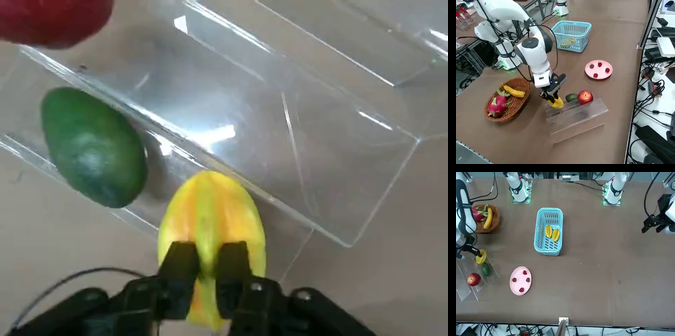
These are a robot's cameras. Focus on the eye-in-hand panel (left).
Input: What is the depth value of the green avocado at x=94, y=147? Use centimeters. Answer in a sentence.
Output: Along the camera's viewing axis, the green avocado at x=94, y=147 is 16.7 cm out.
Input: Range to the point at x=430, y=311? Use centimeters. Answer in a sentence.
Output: The z-distance from the camera to the point at x=430, y=311 is 25.6 cm.
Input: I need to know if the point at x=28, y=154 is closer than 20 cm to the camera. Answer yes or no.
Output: no
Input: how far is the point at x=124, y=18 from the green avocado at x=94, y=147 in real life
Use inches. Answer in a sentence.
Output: Taking depth into account, the green avocado at x=94, y=147 and the point at x=124, y=18 are 5.9 in apart.
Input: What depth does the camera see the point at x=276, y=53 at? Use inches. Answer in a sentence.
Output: The point at x=276, y=53 is at a depth of 9.8 in.
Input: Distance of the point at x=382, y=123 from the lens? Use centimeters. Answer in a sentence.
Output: In camera coordinates, the point at x=382, y=123 has a depth of 25.1 cm.
